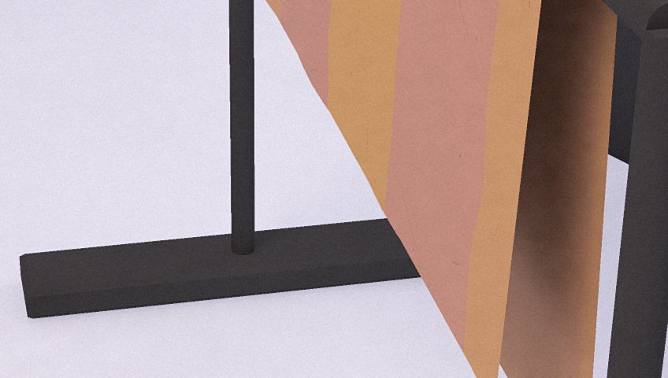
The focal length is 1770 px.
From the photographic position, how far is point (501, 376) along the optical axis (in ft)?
1.960

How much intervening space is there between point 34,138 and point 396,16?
40.7 cm

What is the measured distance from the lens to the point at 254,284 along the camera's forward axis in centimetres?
63.8

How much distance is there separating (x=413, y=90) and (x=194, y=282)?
0.280m

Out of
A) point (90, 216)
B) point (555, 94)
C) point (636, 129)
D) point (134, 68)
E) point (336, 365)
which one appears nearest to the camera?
point (636, 129)

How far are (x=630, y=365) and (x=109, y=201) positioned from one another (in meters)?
0.449

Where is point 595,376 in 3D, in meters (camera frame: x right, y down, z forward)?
(0.089, 0.063, 0.598)

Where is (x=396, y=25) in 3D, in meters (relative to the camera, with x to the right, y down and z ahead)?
(0.013, -0.035, 0.375)

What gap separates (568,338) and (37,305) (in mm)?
319

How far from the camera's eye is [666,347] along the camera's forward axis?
0.615 m

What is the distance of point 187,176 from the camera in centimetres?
72.6

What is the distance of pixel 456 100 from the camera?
337mm

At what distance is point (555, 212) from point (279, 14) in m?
0.174

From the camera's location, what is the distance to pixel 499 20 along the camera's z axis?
311 mm

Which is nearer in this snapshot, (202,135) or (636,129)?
(636,129)

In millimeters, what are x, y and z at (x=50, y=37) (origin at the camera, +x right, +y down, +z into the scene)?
(-137, -73, 856)

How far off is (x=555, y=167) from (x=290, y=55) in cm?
51.4

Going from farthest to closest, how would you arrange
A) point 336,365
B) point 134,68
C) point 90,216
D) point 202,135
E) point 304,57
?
point 134,68
point 202,135
point 90,216
point 336,365
point 304,57

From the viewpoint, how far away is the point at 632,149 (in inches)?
10.42

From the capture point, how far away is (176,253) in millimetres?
644

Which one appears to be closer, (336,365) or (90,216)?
(336,365)

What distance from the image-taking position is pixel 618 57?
2.397 ft

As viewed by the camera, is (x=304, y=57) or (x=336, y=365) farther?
(x=336, y=365)
